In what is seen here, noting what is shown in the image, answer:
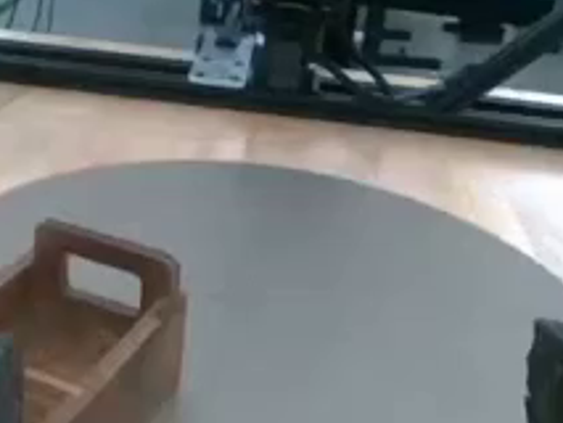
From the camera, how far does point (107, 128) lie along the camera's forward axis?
66.2 cm

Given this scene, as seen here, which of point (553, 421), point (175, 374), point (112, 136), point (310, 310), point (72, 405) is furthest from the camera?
point (112, 136)

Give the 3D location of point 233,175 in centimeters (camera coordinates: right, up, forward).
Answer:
(-3.5, 2.5, 60.8)

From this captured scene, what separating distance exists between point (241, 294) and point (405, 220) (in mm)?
156

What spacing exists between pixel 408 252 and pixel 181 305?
20.8 centimetres

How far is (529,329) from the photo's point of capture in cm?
47.0

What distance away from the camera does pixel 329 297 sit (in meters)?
0.471

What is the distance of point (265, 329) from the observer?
0.435 meters

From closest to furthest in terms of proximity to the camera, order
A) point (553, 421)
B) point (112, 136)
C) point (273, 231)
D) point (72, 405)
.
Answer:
1. point (553, 421)
2. point (72, 405)
3. point (273, 231)
4. point (112, 136)

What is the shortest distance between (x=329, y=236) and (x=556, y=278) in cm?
13.5

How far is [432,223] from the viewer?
0.578 m

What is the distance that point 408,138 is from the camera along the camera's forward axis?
722 millimetres

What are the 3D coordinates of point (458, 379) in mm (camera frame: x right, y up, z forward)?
(83, -80, 420)

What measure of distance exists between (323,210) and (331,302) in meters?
0.117

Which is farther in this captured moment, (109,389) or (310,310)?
(310,310)

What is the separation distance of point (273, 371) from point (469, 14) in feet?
2.953

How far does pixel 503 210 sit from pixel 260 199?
0.561 ft

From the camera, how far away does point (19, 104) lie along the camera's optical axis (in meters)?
0.688

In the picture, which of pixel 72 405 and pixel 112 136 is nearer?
pixel 72 405

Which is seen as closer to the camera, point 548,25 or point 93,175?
point 93,175

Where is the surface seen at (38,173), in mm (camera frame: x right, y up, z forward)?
(-167, 26, 573)

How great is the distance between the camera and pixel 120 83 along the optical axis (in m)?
0.742

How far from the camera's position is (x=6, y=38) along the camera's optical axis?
0.787 metres
